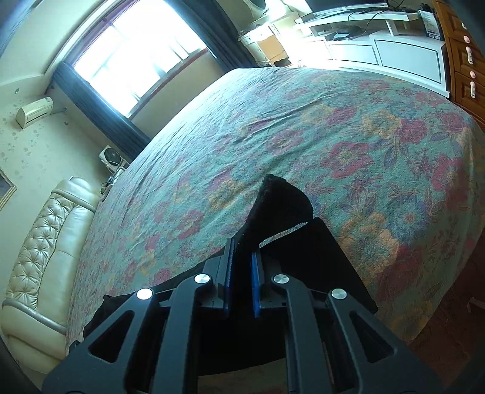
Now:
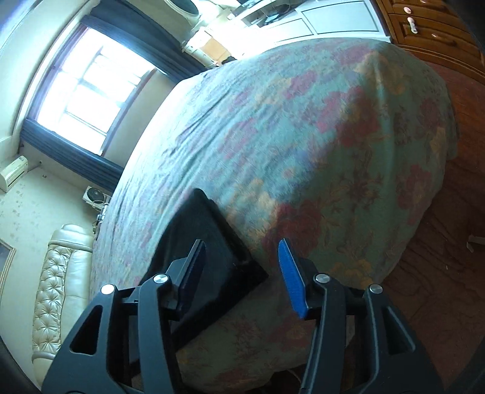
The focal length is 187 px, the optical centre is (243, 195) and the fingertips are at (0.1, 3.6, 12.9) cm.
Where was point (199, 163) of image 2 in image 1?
[289, 168]
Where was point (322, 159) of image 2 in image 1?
[435, 215]
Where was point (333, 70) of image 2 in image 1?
[440, 131]
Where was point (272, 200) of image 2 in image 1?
[393, 239]
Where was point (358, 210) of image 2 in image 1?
[439, 261]
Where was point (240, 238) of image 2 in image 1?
[355, 269]
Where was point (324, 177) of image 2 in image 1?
[432, 230]
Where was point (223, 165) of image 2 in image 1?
[332, 183]
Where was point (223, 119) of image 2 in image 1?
[321, 129]
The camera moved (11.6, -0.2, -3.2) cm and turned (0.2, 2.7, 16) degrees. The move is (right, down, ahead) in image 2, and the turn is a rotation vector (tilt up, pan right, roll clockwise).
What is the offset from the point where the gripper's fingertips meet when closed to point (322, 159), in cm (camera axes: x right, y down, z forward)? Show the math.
Same point in image 1: (435, 215)
Lens distortion: too large to triangulate
Estimated depth ≈ 15.6 cm
Right of the camera ≈ 7.1 cm
Down from the camera ≈ -3.2 cm
Offset = (right, down, depth) - fingertips = (7.1, -3.2, 15.6) - (0.1, 3.6, 12.9) = (7.0, -6.8, 2.7) cm
Between the fingers? no
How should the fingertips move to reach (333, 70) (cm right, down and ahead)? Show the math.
Same point in image 1: (440, 131)
Lens distortion: too large to triangulate
Estimated depth ≈ 16.7 cm
Right of the camera ≈ 10.8 cm
Down from the camera ≈ -14.9 cm
Offset = (right, down, depth) - fingertips = (10.8, -14.9, 16.7) - (0.1, 3.6, 12.9) = (10.7, -18.5, 3.8) cm
Between the fingers? no
